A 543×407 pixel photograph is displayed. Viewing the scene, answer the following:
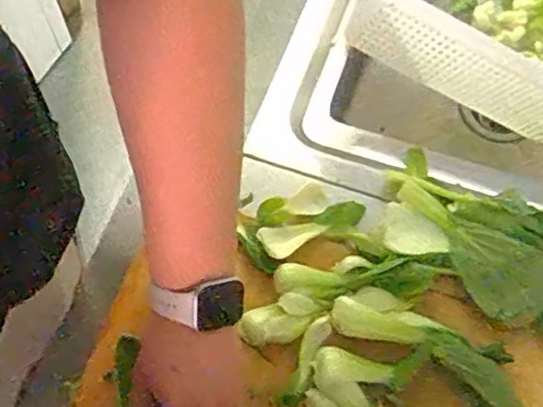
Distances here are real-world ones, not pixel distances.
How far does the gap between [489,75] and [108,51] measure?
0.391 meters

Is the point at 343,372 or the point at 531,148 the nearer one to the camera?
the point at 343,372

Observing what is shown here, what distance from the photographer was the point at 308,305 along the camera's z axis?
57.5cm

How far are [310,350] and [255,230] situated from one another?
12.3 cm

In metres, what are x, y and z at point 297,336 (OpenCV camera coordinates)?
(0.022, 0.117, 0.569)

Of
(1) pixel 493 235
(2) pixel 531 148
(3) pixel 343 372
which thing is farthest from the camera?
(2) pixel 531 148

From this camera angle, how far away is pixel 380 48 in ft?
2.432

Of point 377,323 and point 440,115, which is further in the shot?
point 440,115

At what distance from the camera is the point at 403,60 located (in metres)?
0.728

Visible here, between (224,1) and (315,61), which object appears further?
(315,61)

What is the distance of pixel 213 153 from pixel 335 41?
1.097 feet

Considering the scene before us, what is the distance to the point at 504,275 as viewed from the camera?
0.590 meters

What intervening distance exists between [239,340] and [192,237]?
123 millimetres

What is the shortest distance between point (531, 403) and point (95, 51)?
44.8 cm

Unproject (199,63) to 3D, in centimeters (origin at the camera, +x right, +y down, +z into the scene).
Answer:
(-5.0, -9.6, 46.0)

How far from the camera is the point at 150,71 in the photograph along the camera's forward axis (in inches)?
18.44

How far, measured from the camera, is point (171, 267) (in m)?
0.499

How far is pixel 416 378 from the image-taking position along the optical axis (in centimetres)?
55.6

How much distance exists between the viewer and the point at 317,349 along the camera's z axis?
0.561 metres

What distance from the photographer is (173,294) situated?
19.40 inches

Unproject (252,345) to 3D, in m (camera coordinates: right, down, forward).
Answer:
(-0.016, 0.125, 0.569)

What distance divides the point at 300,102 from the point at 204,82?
0.305 metres

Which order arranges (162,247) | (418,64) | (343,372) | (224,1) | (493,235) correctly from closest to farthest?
1. (224,1)
2. (162,247)
3. (343,372)
4. (493,235)
5. (418,64)
